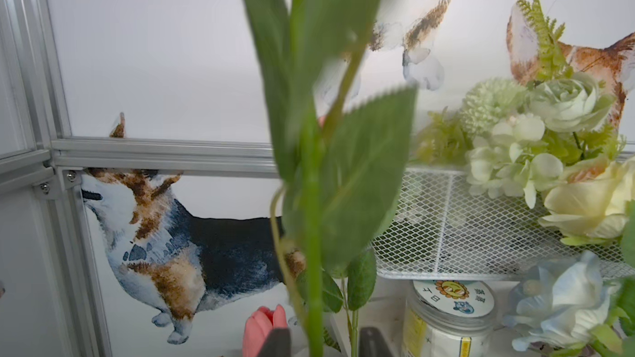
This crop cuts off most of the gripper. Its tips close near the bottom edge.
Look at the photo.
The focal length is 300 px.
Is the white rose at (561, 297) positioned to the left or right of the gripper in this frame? right
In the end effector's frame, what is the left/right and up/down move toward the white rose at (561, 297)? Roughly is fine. right: 17 cm, then down: 9 cm
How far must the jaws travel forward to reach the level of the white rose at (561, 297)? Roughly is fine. roughly 10 cm
